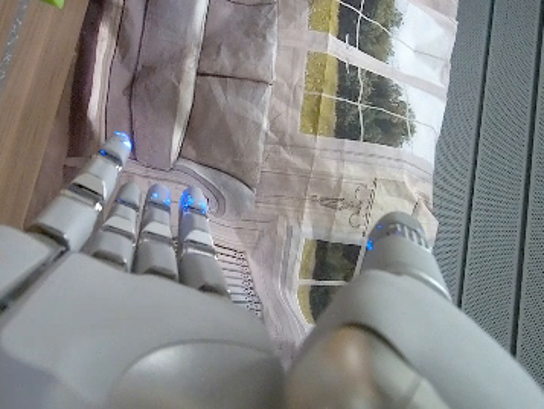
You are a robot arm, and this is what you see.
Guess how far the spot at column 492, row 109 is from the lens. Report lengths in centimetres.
Roughly 168 centimetres from the viewpoint.
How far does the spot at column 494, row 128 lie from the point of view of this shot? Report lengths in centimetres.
Looks like 165 centimetres.
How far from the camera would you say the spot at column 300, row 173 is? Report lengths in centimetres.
It's 68 centimetres away.
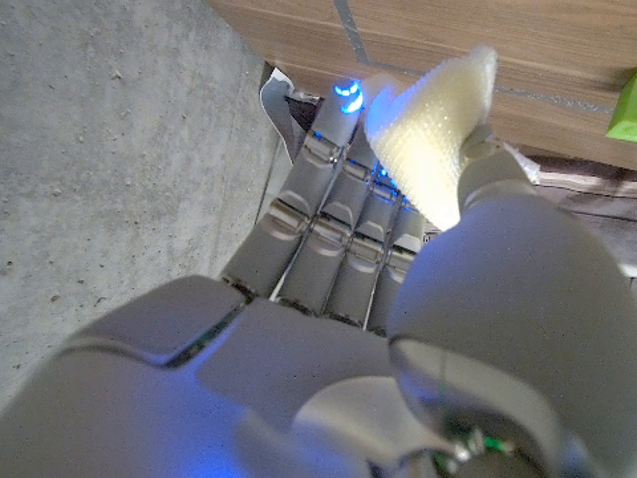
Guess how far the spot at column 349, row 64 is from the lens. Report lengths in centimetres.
Roughly 50 centimetres from the viewpoint.
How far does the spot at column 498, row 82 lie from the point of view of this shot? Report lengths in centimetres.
Looks like 39 centimetres.
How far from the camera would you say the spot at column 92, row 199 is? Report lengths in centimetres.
It's 41 centimetres away.
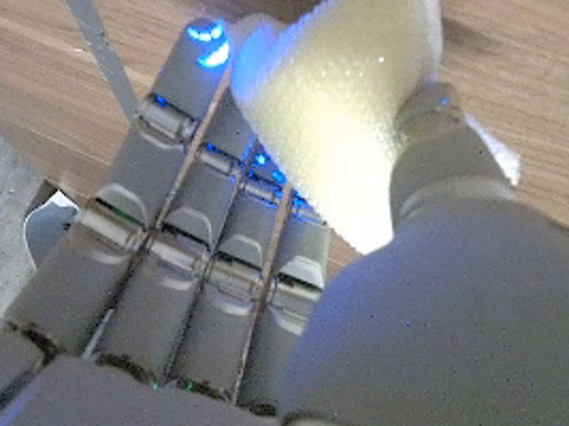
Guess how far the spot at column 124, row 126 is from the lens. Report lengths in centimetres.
Roughly 33 centimetres from the viewpoint.
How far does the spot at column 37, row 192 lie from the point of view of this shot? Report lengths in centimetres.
Looks like 62 centimetres.
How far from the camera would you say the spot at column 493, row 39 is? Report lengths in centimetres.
It's 16 centimetres away.
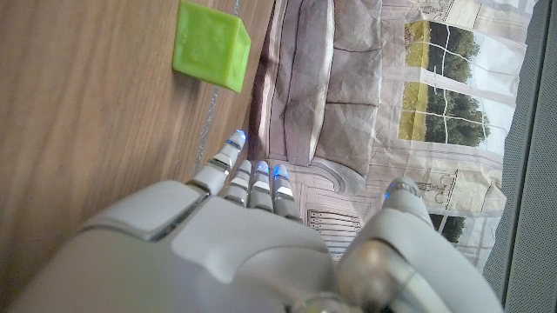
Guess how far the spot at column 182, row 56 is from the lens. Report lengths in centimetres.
Roughly 17 centimetres from the viewpoint.
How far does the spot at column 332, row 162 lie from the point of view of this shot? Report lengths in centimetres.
Looks like 59 centimetres.
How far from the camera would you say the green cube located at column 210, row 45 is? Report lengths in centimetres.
It's 17 centimetres away.
